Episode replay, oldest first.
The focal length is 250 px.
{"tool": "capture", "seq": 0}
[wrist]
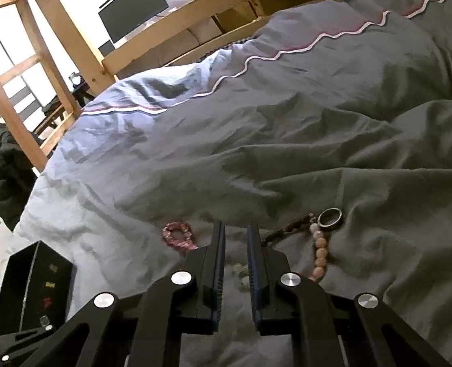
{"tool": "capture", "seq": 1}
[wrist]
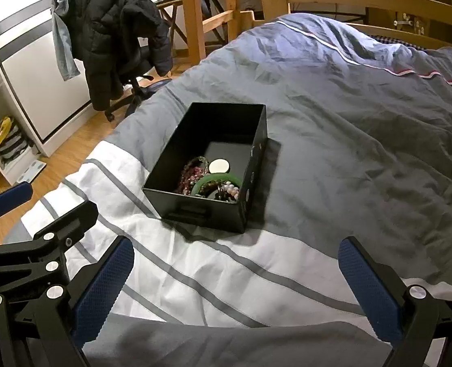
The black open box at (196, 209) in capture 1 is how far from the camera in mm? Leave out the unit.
280
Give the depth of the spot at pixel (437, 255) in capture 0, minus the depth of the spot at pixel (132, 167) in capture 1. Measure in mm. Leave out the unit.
-238
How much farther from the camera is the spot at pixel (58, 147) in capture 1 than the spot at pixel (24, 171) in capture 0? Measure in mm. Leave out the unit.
615
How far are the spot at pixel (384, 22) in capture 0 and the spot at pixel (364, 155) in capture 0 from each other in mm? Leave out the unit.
301
